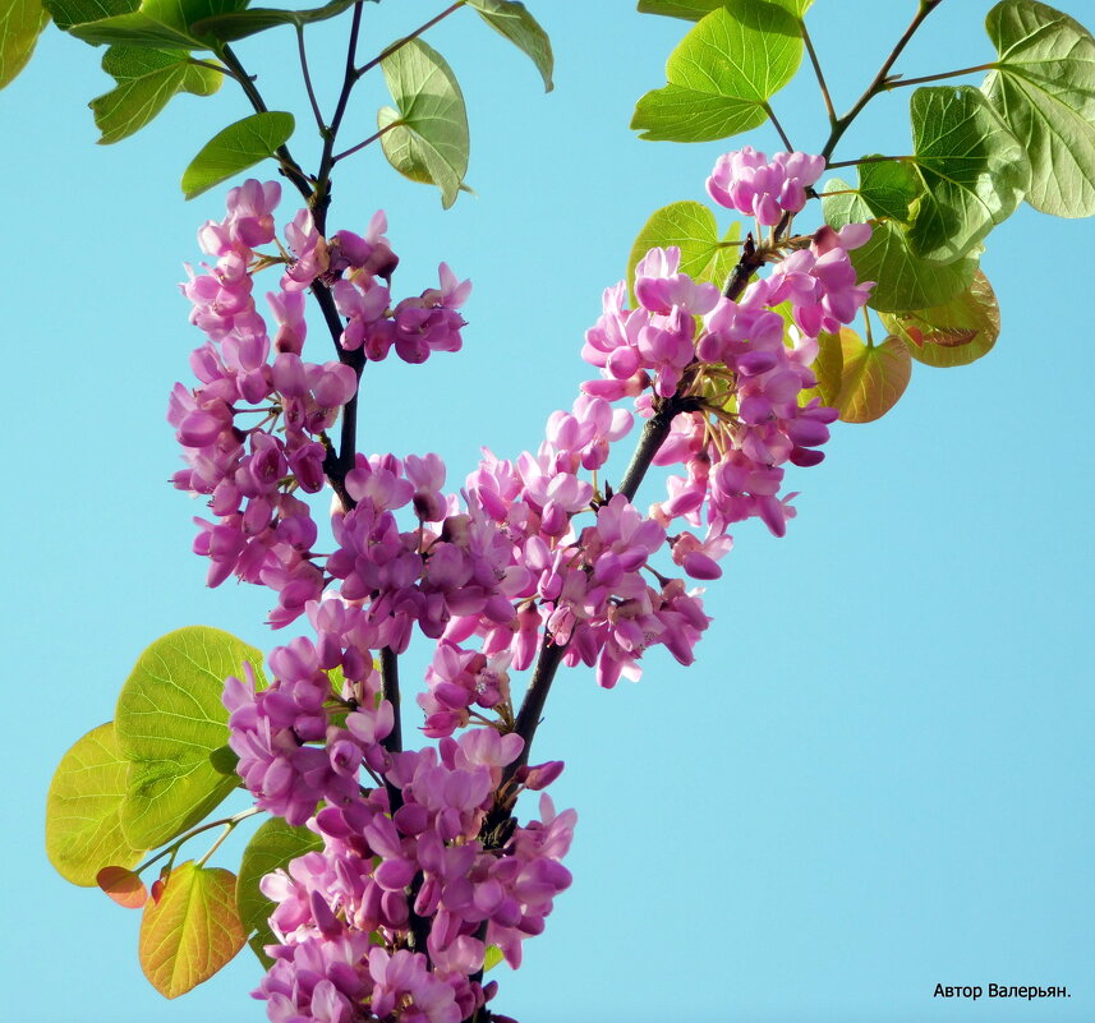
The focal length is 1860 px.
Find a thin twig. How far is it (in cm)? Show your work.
Position in the image: (818, 73)
Opposite edges: (800, 19), (834, 123)
Size in pixels = sqrt((834 - 800)^2 + (123 - 19)^2) = 109 px
Actual size: about 2.6 cm
Depth = focal length * actual size / size in pixels = 1860 * 2.6 / 109 = 44.4 cm
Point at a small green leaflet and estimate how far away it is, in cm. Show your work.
Position in the image: (176, 731)
Opposite edges: (148, 848), (199, 626)
Size in pixels = sqrt((199 - 148)^2 + (848 - 626)^2) = 228 px
Actual size: about 5.5 cm
Depth = focal length * actual size / size in pixels = 1860 * 5.5 / 228 = 44.9 cm
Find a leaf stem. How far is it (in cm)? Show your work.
Position in the image: (938, 77)
Opposite edges: (884, 86), (999, 65)
Size in pixels = sqrt((999 - 884)^2 + (86 - 65)^2) = 117 px
Actual size: about 2.8 cm
Depth = focal length * actual size / size in pixels = 1860 * 2.8 / 117 = 44.5 cm
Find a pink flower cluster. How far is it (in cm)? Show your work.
Position in the image: (279, 391)
Opposite edges: (240, 575), (309, 215)
Size in pixels = sqrt((309 - 240)^2 + (575 - 215)^2) = 367 px
Actual size: about 7.5 cm
Depth = focal length * actual size / size in pixels = 1860 * 7.5 / 367 = 38.0 cm
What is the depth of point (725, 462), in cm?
41.5
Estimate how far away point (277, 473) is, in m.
0.374
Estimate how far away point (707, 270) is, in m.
0.495
